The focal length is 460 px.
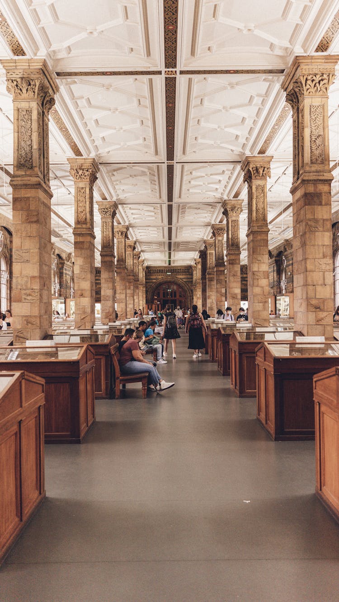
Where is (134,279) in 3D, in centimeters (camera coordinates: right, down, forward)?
(-244, -148, 3225)

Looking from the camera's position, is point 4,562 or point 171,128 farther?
point 171,128

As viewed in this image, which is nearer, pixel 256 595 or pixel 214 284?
pixel 256 595

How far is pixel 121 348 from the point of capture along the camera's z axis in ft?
26.5

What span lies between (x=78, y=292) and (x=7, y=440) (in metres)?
11.1

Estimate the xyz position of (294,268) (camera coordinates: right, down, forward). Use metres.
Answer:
(2.49, -0.64, 9.20)

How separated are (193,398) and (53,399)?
3183 millimetres

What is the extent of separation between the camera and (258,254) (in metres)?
13.4

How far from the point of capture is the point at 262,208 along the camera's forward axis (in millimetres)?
13680

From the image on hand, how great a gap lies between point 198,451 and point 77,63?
7.51 metres

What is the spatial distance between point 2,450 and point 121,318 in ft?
68.5

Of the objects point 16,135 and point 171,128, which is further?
point 171,128

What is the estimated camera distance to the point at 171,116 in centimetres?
1111

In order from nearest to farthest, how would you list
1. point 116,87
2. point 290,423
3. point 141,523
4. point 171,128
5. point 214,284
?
point 141,523 < point 290,423 < point 116,87 < point 171,128 < point 214,284

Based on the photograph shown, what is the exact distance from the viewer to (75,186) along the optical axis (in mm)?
13930

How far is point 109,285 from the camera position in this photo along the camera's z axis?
18297mm

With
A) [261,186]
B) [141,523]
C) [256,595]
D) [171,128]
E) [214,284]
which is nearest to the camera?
[256,595]

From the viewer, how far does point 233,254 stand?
18.4 metres

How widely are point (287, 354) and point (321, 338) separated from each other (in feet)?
8.31

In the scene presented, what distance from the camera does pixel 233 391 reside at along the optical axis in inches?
329

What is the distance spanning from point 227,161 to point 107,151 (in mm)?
3720

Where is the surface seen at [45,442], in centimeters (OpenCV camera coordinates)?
(-141, 161, 529)

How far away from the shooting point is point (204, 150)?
13773 millimetres
